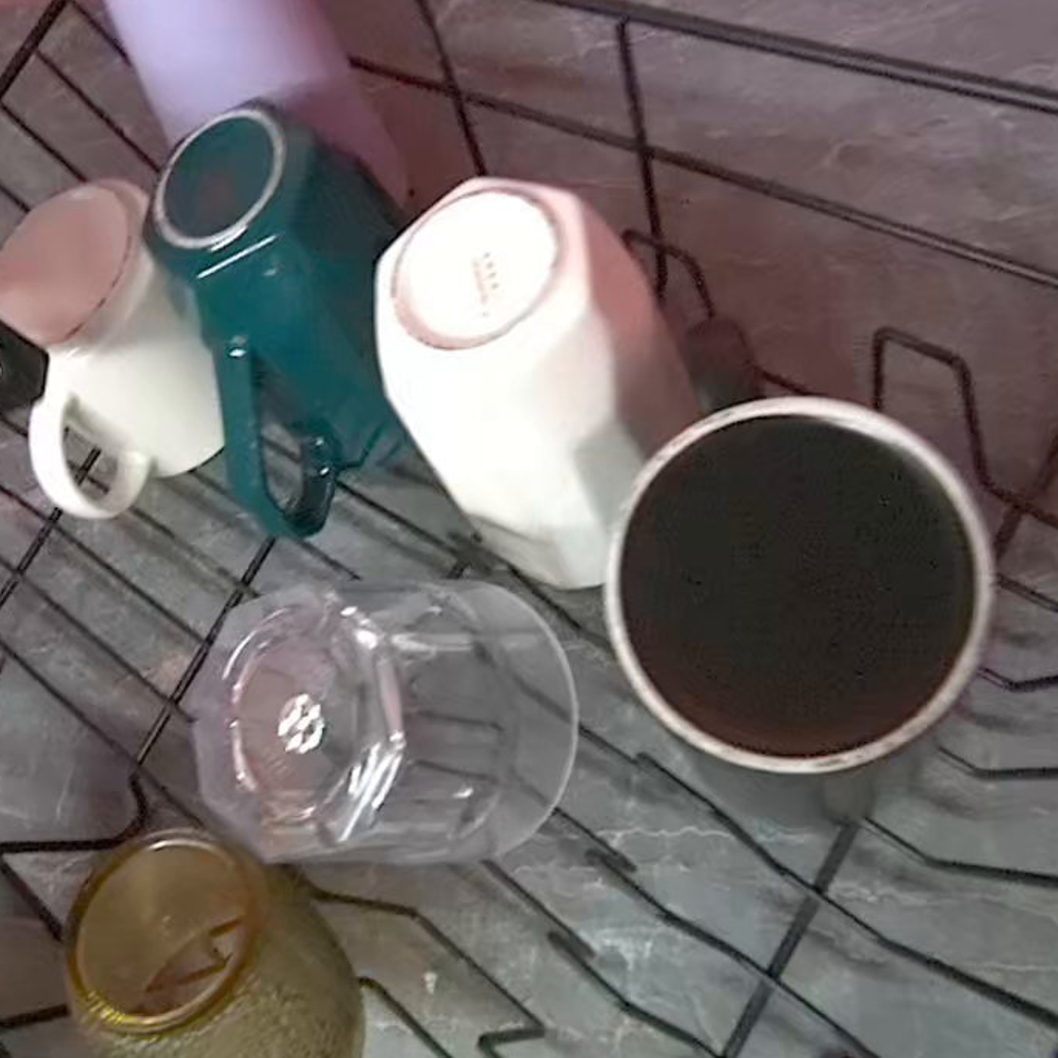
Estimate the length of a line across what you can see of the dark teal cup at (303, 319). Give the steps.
Real span ≈ 12.0 cm
Edge pixels: (233, 110), (354, 468)
Apparent span = √((354 - 233)² + (468 - 110)²) = 378 px
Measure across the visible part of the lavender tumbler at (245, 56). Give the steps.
Real span ≈ 6.9 cm
Edge pixels: (152, 107), (323, 15)
Apparent span = √((323 - 152)² + (107 - 15)²) = 194 px
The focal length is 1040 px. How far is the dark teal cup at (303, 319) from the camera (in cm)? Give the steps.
Distance from the camera = focal length · real span / apparent span = 1040 · 12.0 / 378 = 33.0 cm
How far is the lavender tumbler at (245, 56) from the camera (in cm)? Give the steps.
Distance from the camera = focal length · real span / apparent span = 1040 · 6.9 / 194 = 37.0 cm
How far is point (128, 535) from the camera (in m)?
0.468
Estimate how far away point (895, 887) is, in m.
0.306
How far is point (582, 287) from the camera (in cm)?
25.4
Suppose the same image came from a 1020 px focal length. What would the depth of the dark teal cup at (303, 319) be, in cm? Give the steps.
Distance from the camera = focal length · real span / apparent span = 1020 · 12.0 / 378 = 32.4 cm
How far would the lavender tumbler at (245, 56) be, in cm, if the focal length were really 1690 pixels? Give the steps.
Distance from the camera = focal length · real span / apparent span = 1690 · 6.9 / 194 = 60.1 cm
